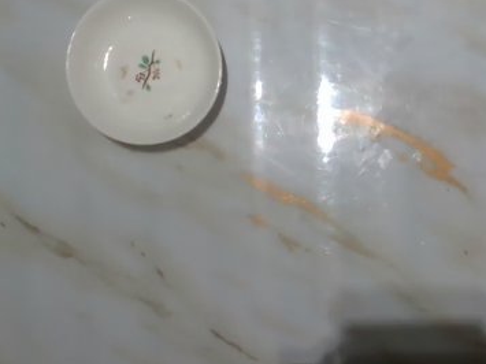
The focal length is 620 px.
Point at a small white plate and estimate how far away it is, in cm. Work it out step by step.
Pixel: (143, 56)
Opposite edges: (66, 66), (221, 66)
Apparent span = 221 - 66 = 155 px
Actual span ~ 10.1 cm
Distance = focal length * actual span / apparent span = 620 * 10.1 / 155 = 40.4 cm
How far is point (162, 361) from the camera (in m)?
0.430
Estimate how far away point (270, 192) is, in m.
0.427
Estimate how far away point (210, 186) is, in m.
0.427
